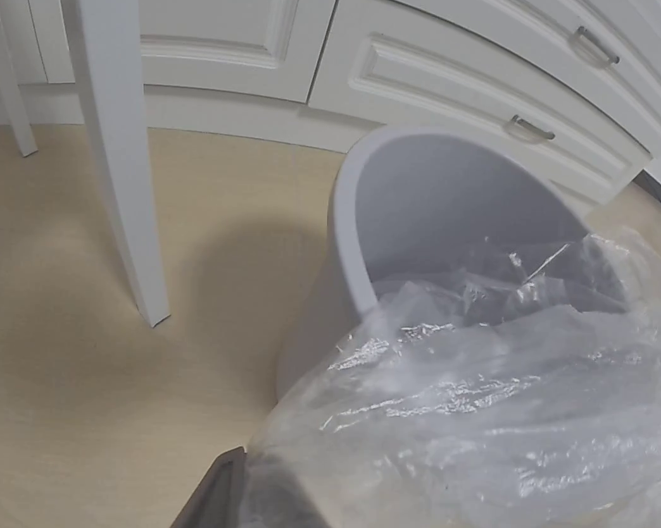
depth of pixel (413,217): 10.0 inches
closer to viewer pixel (409,1) vs pixel (42,388): pixel (42,388)
farther target (pixel (237,148), pixel (499,231)): pixel (237,148)
depth of pixel (277,193): 18.5 inches
distance camera to pixel (365,125): 20.9 inches
